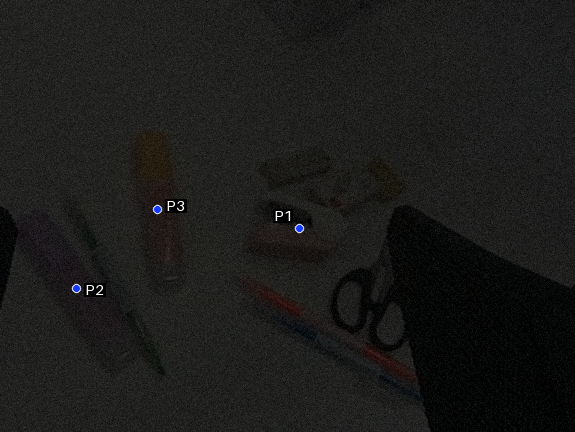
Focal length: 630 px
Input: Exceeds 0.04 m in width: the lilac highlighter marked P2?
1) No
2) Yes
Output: 1
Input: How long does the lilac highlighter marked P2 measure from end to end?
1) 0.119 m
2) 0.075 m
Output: 1
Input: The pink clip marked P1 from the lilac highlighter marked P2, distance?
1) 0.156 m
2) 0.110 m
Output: 1
